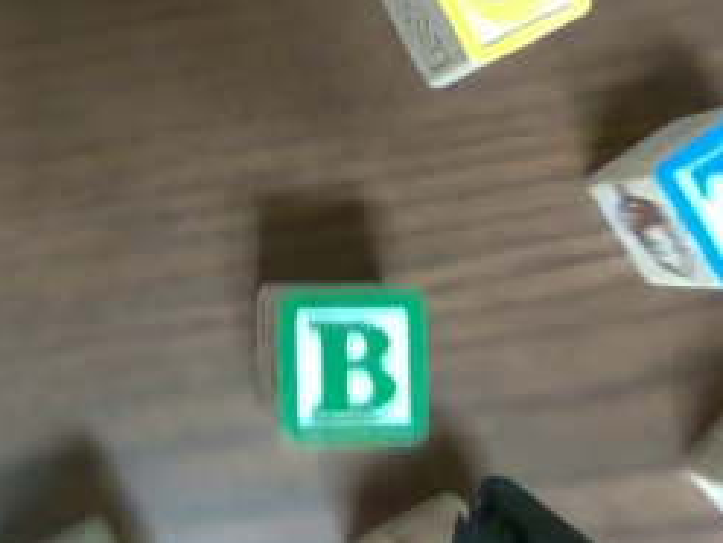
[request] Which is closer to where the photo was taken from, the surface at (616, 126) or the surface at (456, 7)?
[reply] The surface at (456, 7).
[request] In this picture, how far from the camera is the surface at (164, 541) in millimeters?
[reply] 214 millimeters.
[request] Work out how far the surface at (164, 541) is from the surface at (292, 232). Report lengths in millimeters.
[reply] 76 millimeters.
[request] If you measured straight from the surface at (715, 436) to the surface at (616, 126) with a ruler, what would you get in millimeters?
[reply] 77 millimeters.
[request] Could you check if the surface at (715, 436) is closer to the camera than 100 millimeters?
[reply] No.
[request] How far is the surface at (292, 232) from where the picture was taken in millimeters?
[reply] 221 millimeters.
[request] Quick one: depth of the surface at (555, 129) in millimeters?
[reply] 238 millimeters.
